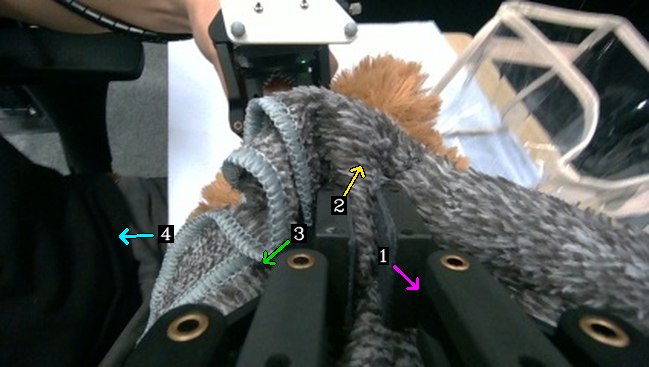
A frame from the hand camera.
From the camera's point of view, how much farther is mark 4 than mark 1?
Behind mark 1, at a greater camera distance, sits mark 4, by 35.0 centimeters.
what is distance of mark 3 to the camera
The camera's distance to mark 3 comes out to 9.2 centimeters.
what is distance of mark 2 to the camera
The distance from the camera to mark 2 is 11.0 centimeters.
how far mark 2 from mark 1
Going straight from mark 2 to mark 1 covers 4.6 centimeters.
